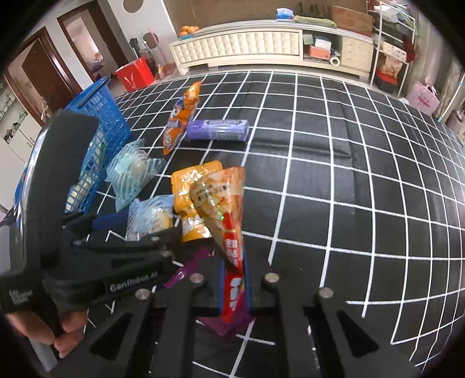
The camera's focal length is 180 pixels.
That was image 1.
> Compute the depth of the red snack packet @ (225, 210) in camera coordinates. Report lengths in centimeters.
about 8.9 centimetres
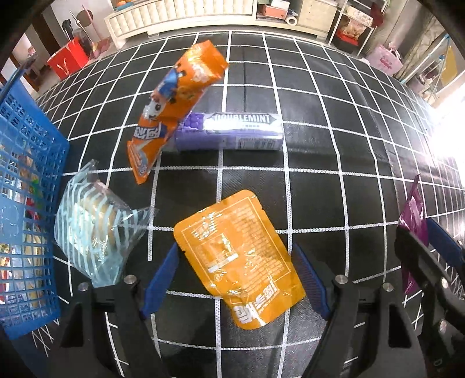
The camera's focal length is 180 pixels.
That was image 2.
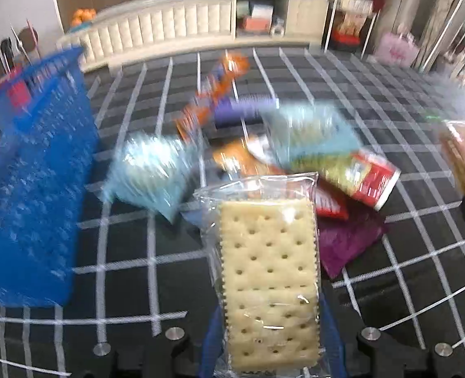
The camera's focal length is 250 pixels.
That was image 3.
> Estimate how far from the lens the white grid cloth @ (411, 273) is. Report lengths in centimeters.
about 16.3 centimetres
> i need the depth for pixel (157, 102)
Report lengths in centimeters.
about 32.2 centimetres
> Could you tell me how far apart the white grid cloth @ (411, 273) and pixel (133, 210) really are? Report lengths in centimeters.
about 25.0 centimetres
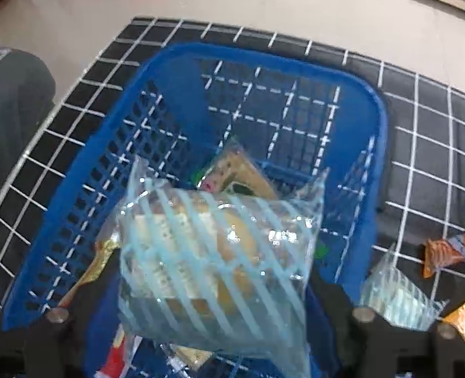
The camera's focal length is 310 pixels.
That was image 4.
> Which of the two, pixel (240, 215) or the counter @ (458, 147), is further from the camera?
the counter @ (458, 147)
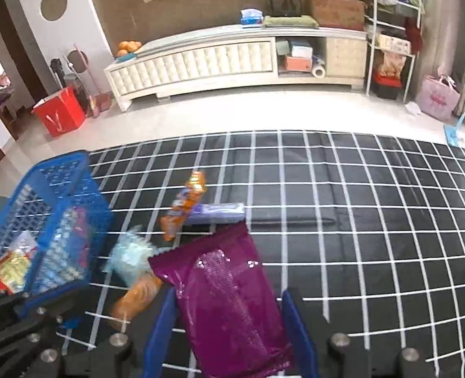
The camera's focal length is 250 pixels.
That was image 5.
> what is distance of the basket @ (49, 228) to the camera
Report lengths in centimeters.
about 22.5 centimetres
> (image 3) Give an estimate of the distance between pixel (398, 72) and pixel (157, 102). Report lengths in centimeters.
about 45.4 centimetres
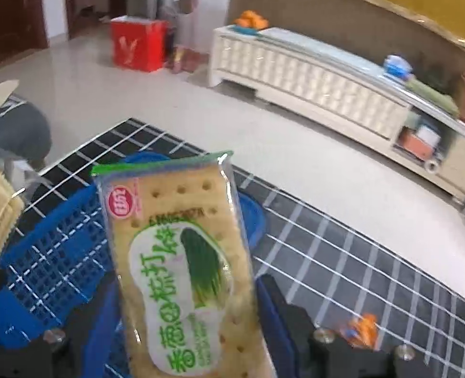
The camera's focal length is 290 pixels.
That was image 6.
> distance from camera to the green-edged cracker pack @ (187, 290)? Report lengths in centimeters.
about 10.5 centimetres
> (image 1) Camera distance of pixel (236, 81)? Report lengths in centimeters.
about 28.9 centimetres
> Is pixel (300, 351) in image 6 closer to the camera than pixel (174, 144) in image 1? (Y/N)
Y
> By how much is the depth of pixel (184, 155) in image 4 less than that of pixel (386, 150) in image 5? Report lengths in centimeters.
11.4 centimetres
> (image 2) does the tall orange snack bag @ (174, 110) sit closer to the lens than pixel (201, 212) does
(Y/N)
Y
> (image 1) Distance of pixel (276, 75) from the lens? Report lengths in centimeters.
about 28.0 centimetres
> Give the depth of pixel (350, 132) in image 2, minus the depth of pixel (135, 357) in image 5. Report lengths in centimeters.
7.9 centimetres
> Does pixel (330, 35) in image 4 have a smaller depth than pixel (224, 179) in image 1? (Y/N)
N
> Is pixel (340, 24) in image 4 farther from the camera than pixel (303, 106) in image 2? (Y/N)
Y
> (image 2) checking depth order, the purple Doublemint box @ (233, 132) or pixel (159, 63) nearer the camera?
the purple Doublemint box @ (233, 132)
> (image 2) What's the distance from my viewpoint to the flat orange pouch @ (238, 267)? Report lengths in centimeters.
about 9.8 centimetres
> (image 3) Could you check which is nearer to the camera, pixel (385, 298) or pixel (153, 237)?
pixel (385, 298)
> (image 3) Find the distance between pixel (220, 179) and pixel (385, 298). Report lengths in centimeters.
about 17.5 centimetres
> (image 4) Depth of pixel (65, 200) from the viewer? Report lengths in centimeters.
about 16.3 centimetres
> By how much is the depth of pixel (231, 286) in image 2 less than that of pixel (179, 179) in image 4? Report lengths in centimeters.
19.2 centimetres
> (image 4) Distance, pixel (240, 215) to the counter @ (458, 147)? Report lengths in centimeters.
about 31.0 centimetres
